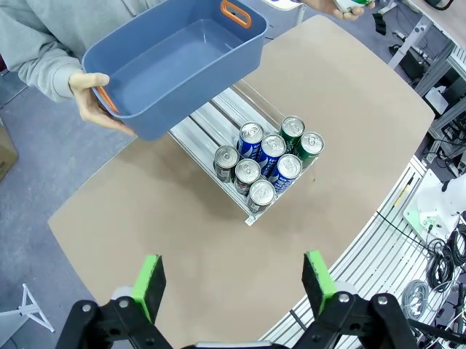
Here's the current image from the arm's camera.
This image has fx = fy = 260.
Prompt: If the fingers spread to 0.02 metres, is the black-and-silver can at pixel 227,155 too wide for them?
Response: yes

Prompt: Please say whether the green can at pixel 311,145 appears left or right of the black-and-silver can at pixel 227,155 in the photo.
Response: right

